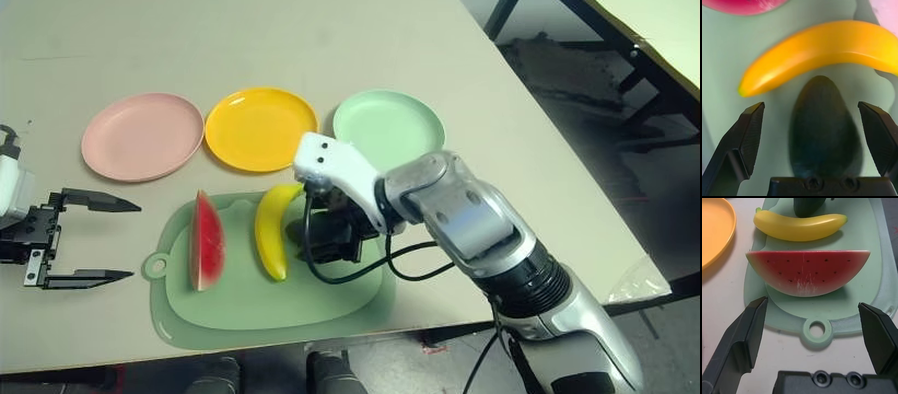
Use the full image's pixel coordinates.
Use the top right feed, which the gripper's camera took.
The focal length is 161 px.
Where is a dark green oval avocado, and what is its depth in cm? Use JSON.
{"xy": [822, 122], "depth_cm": 14.2}
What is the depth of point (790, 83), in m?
0.162
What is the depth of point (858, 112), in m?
0.150
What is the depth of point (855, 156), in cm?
14.4
